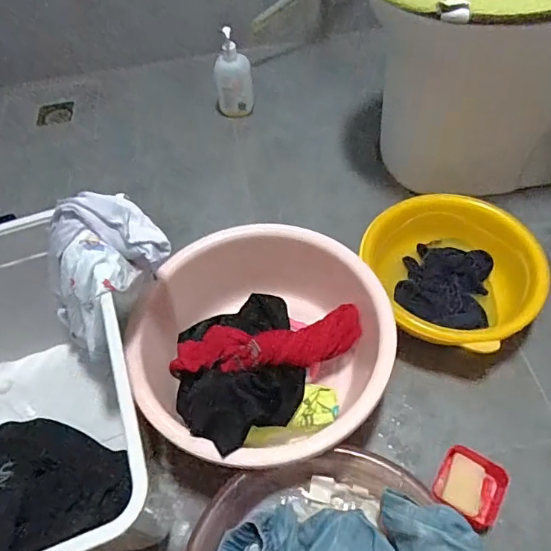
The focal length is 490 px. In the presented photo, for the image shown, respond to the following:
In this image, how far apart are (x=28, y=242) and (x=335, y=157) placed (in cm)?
67.8

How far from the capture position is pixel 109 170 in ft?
3.92

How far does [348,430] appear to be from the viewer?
0.63 m

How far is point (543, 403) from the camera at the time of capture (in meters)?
0.77

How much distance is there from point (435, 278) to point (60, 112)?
1032 millimetres

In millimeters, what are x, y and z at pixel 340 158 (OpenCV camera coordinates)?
(151, -270, 1135)

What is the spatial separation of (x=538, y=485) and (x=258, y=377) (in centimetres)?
43.3

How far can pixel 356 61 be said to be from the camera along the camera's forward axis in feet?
4.33

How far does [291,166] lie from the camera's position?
113.5 cm

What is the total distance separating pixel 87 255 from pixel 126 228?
0.06 m

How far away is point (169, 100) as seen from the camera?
1.29 meters

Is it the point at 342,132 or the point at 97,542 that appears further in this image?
the point at 342,132

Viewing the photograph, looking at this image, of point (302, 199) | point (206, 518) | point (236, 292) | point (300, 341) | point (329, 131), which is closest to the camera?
point (206, 518)

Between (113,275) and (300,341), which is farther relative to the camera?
(300,341)

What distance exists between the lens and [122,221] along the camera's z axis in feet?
2.11

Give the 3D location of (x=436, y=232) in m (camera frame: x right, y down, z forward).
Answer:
(0.307, -0.081, 0.932)

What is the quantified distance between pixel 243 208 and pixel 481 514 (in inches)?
28.14

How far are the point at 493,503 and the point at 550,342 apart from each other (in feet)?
0.99

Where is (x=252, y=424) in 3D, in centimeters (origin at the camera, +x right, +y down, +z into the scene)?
(-3.3, 21.2, 69.6)

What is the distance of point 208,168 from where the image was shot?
1161mm

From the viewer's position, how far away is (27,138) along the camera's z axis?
123.3 centimetres

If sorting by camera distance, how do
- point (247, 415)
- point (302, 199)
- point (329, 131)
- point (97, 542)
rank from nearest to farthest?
point (97, 542) < point (247, 415) < point (302, 199) < point (329, 131)

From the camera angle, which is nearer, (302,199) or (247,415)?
(247,415)
